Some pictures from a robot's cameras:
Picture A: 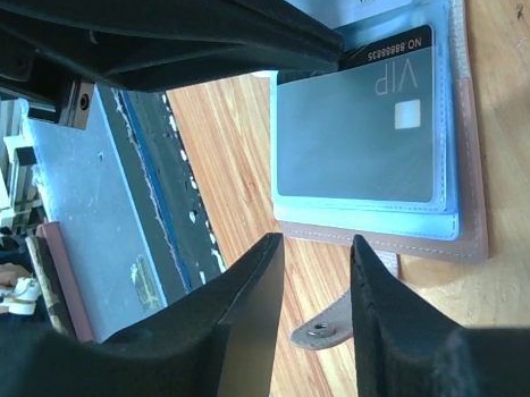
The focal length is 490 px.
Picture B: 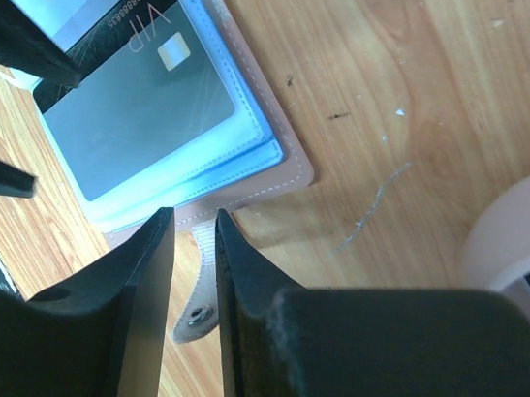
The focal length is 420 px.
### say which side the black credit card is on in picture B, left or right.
left

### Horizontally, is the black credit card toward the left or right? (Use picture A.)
right

